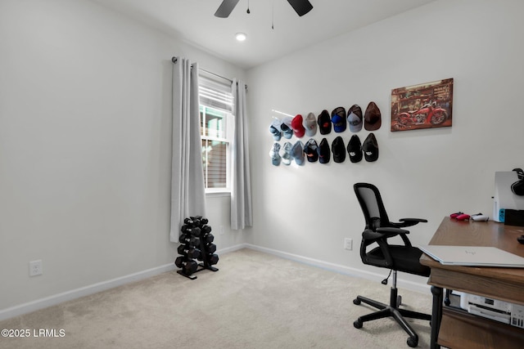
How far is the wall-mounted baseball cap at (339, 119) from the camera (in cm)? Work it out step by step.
Edge pixels: (338, 106), (339, 133)
Physical span ~ 29.5 cm
Apparent span = sqrt((339 - 338)**2 + (133 - 106)**2) = 27 px
Focal length ~ 260 px
Distance from the camera = focal length * physical span / apparent span = 260 * 29.5 / 27 = 284.1 cm
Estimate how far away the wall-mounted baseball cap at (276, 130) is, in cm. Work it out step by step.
Edge pixels: (275, 119), (277, 141)
Physical span ~ 29.8 cm
Apparent span = sqrt((277 - 275)**2 + (141 - 119)**2) = 22 px
Distance from the camera = focal length * physical span / apparent span = 260 * 29.8 / 22 = 352.2 cm
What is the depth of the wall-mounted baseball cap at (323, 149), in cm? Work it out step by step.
Edge pixels: (323, 138), (325, 164)
Physical span ~ 30.5 cm
Apparent span = sqrt((325 - 323)**2 + (164 - 138)**2) = 26 px
Distance from the camera = focal length * physical span / apparent span = 260 * 30.5 / 26 = 305.0 cm
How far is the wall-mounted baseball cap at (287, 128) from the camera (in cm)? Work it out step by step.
Edge pixels: (285, 117), (287, 139)
Physical span ~ 29.0 cm
Apparent span = sqrt((287 - 285)**2 + (139 - 117)**2) = 22 px
Distance from the camera = focal length * physical span / apparent span = 260 * 29.0 / 22 = 342.7 cm
